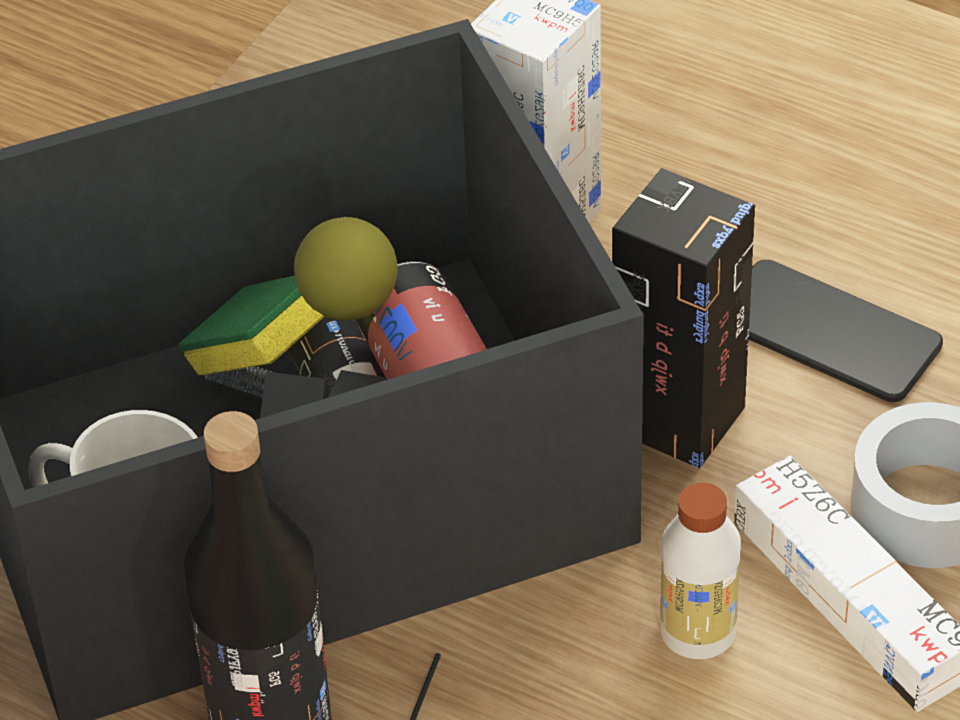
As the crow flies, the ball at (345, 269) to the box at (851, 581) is 38 centimeters.
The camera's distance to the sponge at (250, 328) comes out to 197 centimeters.
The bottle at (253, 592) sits 174 centimeters from the camera.
